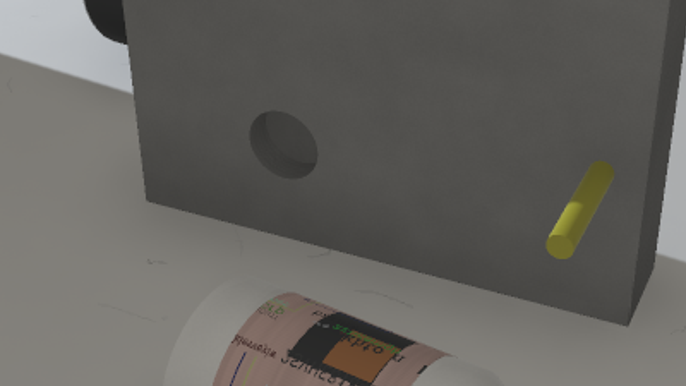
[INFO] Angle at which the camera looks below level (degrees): 33
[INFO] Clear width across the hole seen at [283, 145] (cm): 2.6
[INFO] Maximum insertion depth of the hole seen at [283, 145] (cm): 1.2
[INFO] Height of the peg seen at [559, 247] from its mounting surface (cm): 4.3
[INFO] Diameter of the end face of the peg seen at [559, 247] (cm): 0.8
